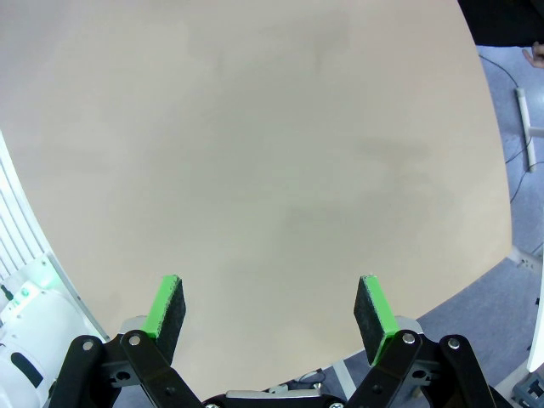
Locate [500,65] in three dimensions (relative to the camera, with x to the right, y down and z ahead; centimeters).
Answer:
(123.2, -78.7, 120.6)

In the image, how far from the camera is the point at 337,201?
332 mm

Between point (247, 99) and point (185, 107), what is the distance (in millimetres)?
63

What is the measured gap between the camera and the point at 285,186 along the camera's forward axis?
0.319 m

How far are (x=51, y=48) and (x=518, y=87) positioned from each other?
6.591ft

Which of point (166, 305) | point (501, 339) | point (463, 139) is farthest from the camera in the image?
point (501, 339)

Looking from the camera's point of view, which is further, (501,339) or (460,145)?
(501,339)

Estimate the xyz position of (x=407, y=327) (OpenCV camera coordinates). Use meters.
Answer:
(0.046, 0.040, 0.093)

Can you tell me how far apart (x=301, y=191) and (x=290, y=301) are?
0.132 m

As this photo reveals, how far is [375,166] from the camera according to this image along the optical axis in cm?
32.8

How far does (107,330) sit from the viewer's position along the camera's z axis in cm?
33.2

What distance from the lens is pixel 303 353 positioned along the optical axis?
0.377 m

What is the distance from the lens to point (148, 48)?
0.264 metres

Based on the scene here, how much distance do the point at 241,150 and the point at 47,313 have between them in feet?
1.383

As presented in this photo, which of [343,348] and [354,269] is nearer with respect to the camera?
[354,269]

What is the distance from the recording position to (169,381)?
0.069 m

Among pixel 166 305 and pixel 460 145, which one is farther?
pixel 460 145

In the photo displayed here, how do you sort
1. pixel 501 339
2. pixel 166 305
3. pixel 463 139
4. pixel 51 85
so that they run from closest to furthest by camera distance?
pixel 166 305 → pixel 51 85 → pixel 463 139 → pixel 501 339

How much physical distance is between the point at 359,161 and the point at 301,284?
15.6 cm

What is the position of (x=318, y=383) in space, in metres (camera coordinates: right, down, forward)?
(0.241, 0.938, 1.466)

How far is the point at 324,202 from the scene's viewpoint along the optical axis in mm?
330

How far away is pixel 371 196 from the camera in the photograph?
337mm

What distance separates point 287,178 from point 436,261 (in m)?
0.238
